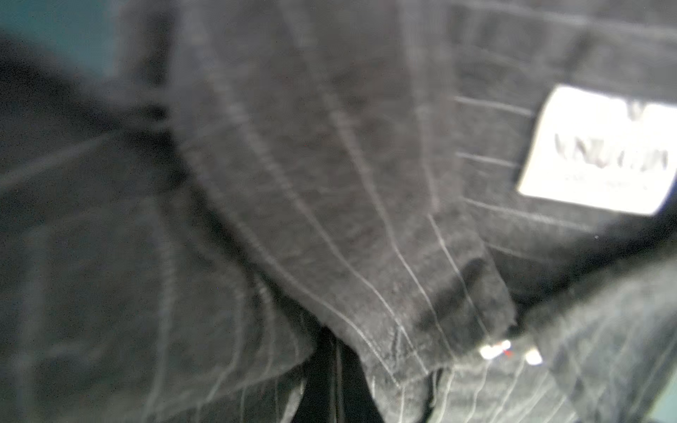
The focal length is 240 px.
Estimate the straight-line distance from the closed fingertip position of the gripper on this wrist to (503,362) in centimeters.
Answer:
6.9

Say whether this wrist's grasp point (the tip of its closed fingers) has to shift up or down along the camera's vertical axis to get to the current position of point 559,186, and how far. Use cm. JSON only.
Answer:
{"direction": "up", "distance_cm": 5.6}

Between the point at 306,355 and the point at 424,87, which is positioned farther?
the point at 306,355

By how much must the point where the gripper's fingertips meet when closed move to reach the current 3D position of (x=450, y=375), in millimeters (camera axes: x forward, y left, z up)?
(8, -50, -17)

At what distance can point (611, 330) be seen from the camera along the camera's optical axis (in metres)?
0.082

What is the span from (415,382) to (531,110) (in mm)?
103

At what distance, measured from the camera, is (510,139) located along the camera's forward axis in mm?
63

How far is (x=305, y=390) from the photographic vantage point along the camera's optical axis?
6.6 cm

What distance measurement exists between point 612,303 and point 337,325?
90 mm

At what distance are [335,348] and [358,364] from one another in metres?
0.010

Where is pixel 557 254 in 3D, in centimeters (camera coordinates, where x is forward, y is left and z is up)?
(7.5, -7.1, -1.4)

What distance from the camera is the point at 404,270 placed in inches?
3.25

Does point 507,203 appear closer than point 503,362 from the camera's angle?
Yes

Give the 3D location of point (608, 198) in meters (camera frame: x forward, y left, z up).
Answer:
(0.068, -0.079, 0.002)

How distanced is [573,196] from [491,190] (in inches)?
0.92

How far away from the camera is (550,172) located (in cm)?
6.6

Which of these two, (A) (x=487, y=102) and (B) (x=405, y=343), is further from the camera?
(B) (x=405, y=343)

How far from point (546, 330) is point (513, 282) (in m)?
0.022

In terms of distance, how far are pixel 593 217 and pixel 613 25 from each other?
0.047 m

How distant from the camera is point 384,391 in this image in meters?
0.098

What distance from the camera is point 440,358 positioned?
0.292ft

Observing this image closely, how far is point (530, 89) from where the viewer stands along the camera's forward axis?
0.058 m

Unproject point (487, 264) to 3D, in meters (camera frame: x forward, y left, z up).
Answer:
(0.080, -0.051, -0.018)

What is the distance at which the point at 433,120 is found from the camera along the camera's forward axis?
2.37 inches
